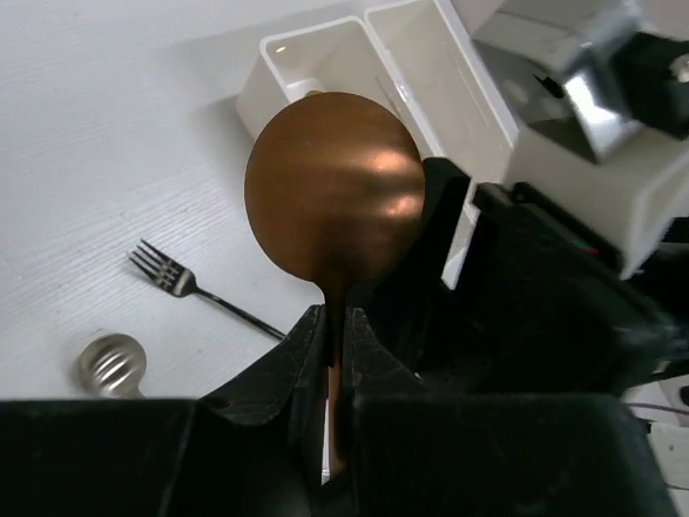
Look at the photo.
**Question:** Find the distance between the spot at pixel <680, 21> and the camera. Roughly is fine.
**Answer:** 0.58 m

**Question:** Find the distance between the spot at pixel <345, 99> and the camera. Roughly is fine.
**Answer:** 0.12 m

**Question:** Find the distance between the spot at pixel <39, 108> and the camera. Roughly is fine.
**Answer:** 0.37 m

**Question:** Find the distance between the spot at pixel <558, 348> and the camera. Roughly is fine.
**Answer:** 0.12 m

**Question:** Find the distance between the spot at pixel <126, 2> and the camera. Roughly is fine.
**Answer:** 0.43 m

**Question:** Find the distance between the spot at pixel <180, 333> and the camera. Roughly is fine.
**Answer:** 0.39 m

